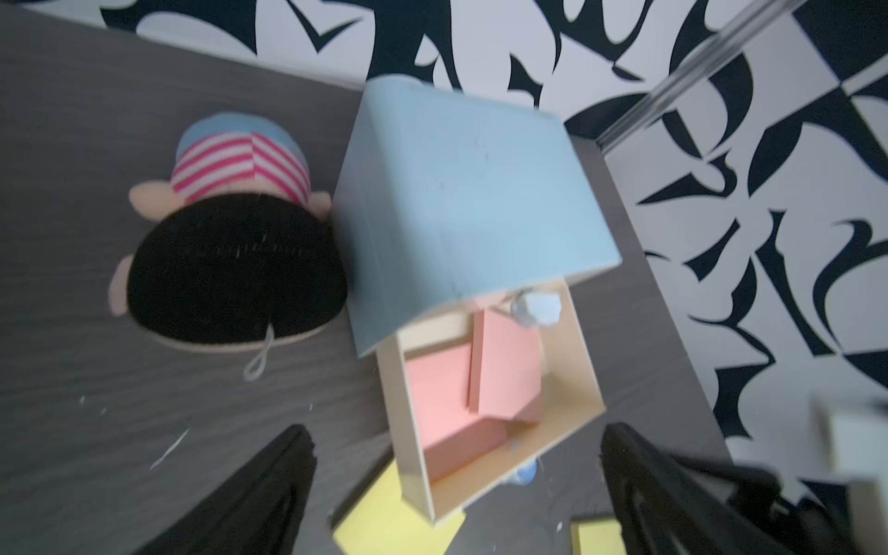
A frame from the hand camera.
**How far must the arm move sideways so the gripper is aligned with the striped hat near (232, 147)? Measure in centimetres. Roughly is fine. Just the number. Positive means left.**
+15

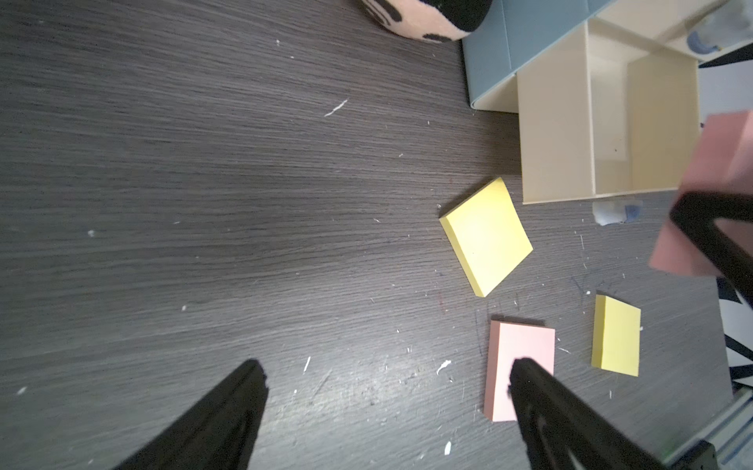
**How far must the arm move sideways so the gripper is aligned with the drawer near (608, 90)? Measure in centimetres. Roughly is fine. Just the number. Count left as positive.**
-22

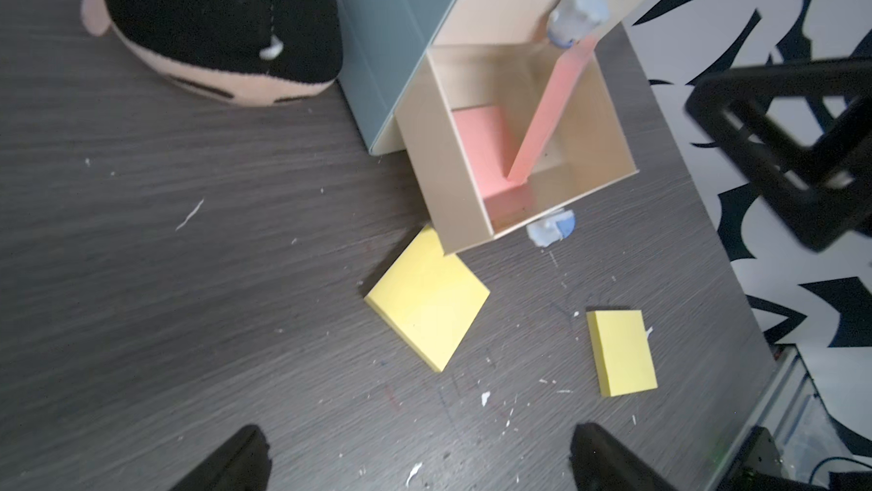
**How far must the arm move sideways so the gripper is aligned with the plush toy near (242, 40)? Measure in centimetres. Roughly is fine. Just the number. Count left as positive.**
+9

